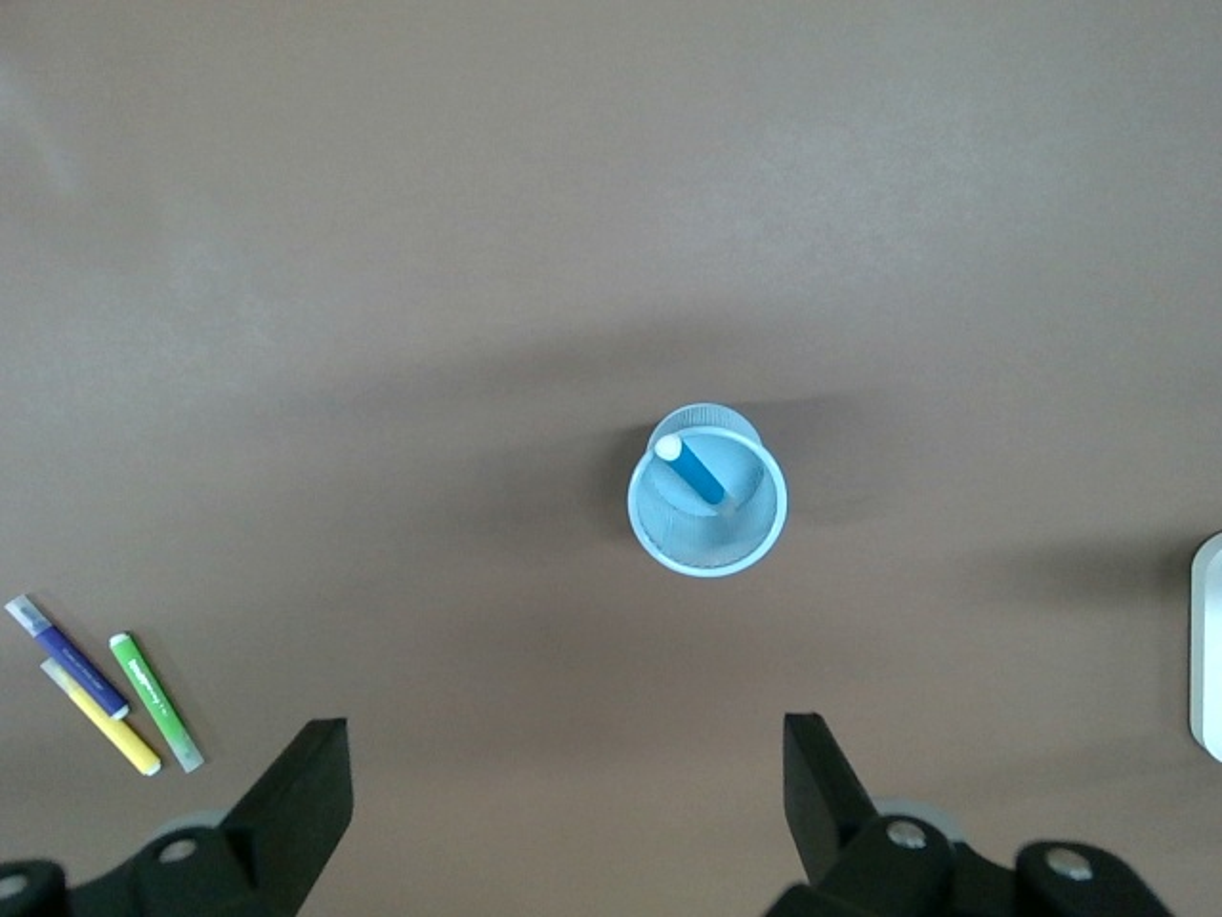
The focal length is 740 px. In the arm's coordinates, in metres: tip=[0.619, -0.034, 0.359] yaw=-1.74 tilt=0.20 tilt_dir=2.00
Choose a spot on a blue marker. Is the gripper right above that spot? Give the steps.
Blue marker: pixel (673, 449)
Where the gripper would land: (670, 457)
Gap right in the image ≈ 0.004 m
Gap up in the image ≈ 0.010 m
Image right, in the arm's axes = (cos(yaw), sin(yaw)) = (cos(-1.74), sin(-1.74)) = (-0.168, -0.986)
Image up, in the arm's axes = (-sin(yaw), cos(yaw)) = (0.986, -0.168)
Move = gap right × image right + gap up × image up = 0.004 × (-0.168, -0.986) + 0.010 × (0.986, -0.168) = (0.009, -0.006) m
Goal = tip + move = (0.619, -0.034) + (0.009, -0.006) = (0.628, -0.040) m
Length of the move = √(0.009² + (-0.006)²) = 0.011 m
Lined up (within 0.02 m)? 0.011 < 0.02, so yes
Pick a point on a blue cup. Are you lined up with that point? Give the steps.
Blue cup: pixel (697, 535)
Where the gripper would land: (670, 457)
Gap right in the image ≈ 0.015 m
Gap up in the image ≈ -0.062 m
Image right, in the arm's axes = (cos(yaw), sin(yaw)) = (cos(-1.74), sin(-1.74)) = (-0.168, -0.986)
Image up, in the arm's axes = (-sin(yaw), cos(yaw)) = (0.986, -0.168)
Move = gap right × image right + gap up × image up = 0.015 × (-0.168, -0.986) + (-0.062) × (0.986, -0.168) = (-0.064, -0.004) m
Goal = tip + move = (0.619, -0.034) + (-0.064, -0.004) = (0.555, -0.038) m
Length of the move = √((-0.064)² + (-0.004)²) = 0.064 m
Lined up (within 0.02 m)? 0.064 ≥ 0.02, so no
